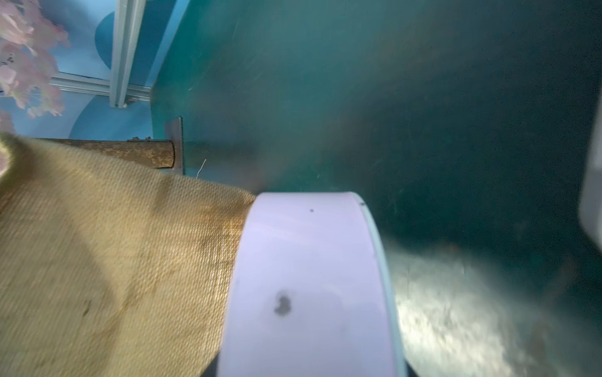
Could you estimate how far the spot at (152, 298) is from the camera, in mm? 146mm.
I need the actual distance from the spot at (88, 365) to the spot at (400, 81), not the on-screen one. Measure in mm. 236mm.
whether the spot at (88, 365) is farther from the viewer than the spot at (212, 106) Nope.
